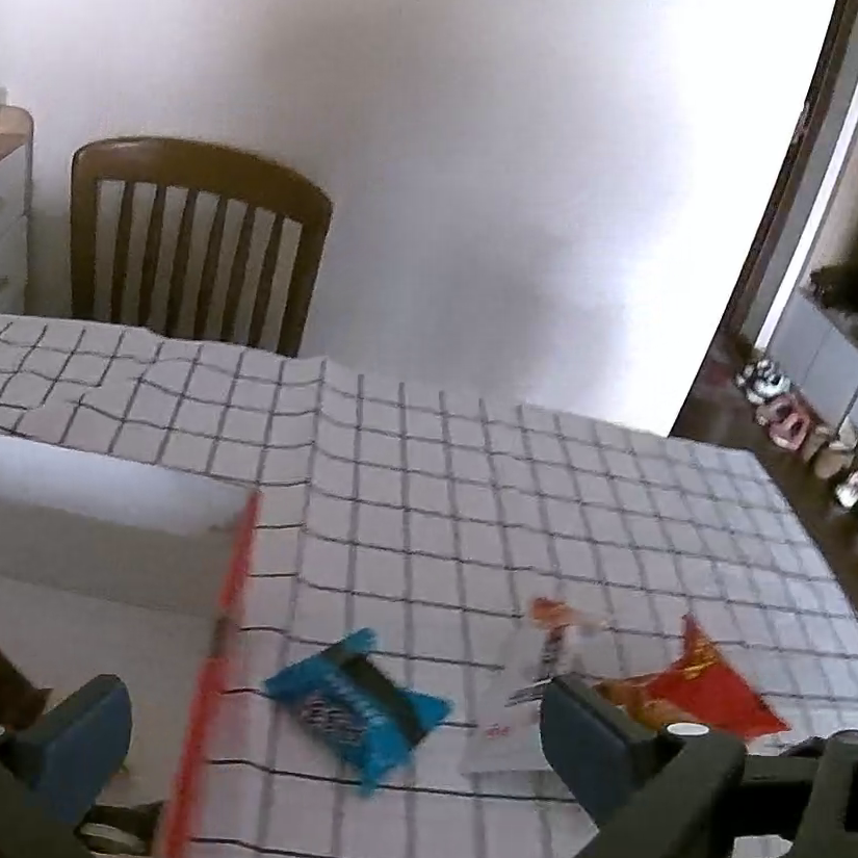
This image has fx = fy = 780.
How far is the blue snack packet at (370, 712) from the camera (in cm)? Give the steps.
Actual span ≈ 7.7 cm
Endpoints: (312, 655), (412, 754)
Span in the image = sqrt((412 - 312)^2 + (754 - 655)^2) = 141 px
Distance = focal length * actual span / span in the image = 780 * 7.7 / 141 = 42.6 cm
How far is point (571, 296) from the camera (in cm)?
132.2
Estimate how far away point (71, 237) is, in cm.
121.9
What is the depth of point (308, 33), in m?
1.05
